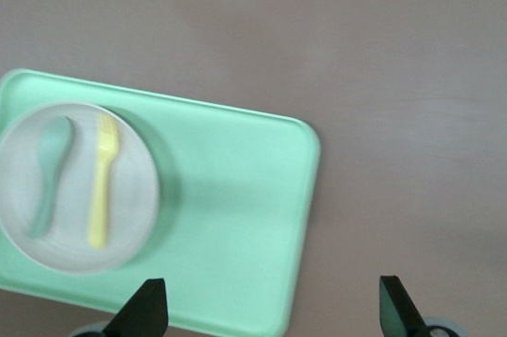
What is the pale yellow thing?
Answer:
A fork
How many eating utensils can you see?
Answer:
Two utensils
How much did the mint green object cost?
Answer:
The photo doesn't show any price, so I can't tell what it cost.
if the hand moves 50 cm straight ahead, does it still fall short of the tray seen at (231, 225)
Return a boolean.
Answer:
false
